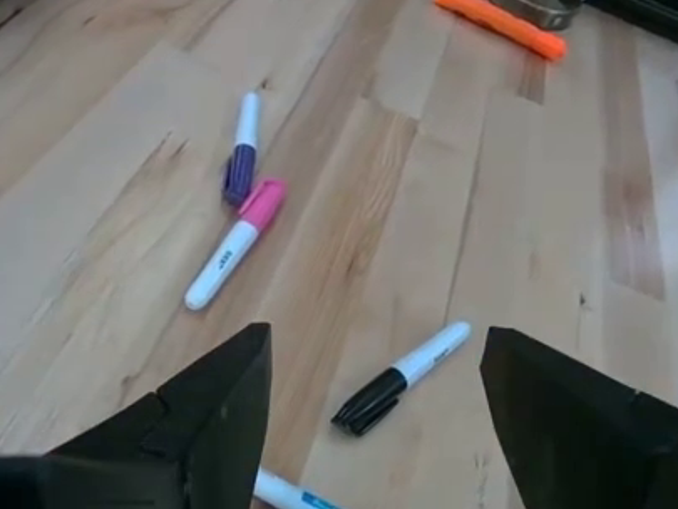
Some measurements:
From the camera's viewpoint, the farther of the spot at pixel <494, 10> and the spot at pixel <196, 467> is the spot at pixel <494, 10>.
From the camera's viewpoint, the farther of the spot at pixel <94, 181> and the spot at pixel <421, 94> is the spot at pixel <421, 94>.
From the camera's viewpoint, the farther of the spot at pixel <149, 139> and the spot at pixel <389, 25> is the spot at pixel <389, 25>.
The range from the camera to the spot at pixel <246, 461> is 8.6 cm.
